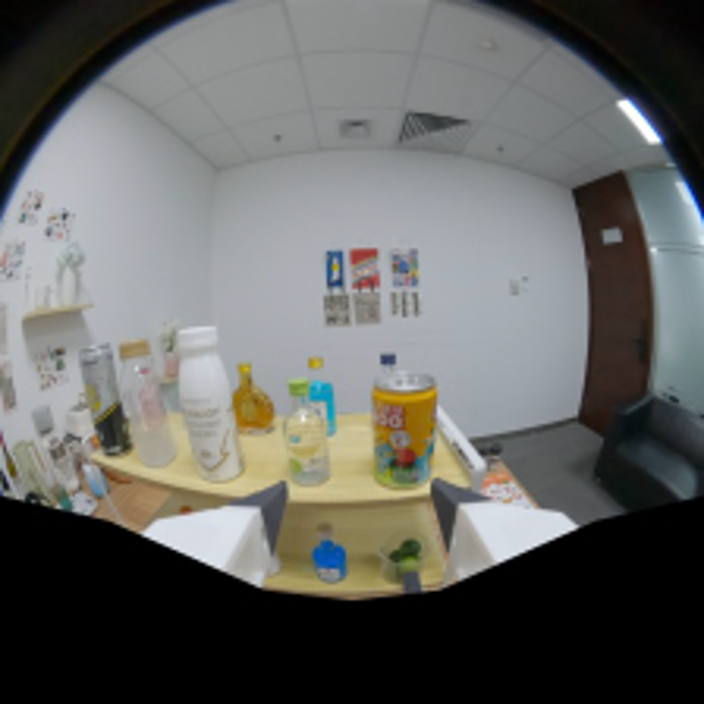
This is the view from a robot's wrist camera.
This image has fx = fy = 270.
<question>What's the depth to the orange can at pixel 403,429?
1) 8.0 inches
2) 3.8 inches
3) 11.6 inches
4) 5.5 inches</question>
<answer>1) 8.0 inches</answer>
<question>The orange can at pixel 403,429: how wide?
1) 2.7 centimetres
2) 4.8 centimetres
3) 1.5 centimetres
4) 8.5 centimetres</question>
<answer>2) 4.8 centimetres</answer>
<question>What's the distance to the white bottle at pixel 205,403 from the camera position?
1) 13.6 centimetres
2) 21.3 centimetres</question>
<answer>2) 21.3 centimetres</answer>
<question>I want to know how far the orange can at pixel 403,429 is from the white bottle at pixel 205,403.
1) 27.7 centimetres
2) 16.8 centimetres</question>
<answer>2) 16.8 centimetres</answer>
